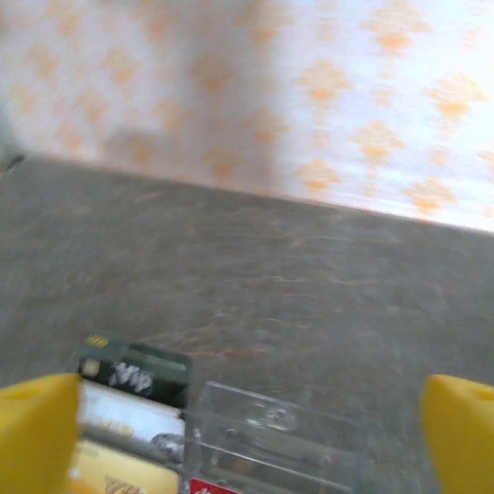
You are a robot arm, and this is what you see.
Looking through the camera, the gold credit card @ (102,470) is about 9.9 inches away.
For alignment with the gold credit card @ (102,470), the direction of travel is left.
The TCP, moving up or down in the tool frame to center on the gold credit card @ (102,470), needs to go 6.5 inches down.
